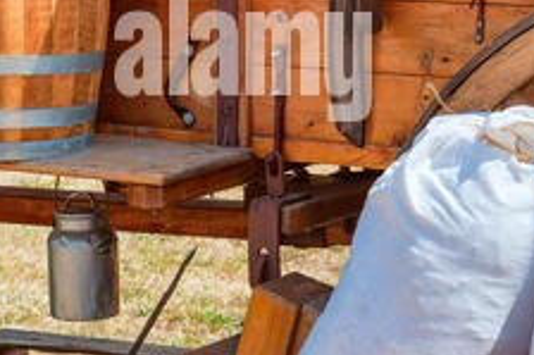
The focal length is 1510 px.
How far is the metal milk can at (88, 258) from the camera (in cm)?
366.4
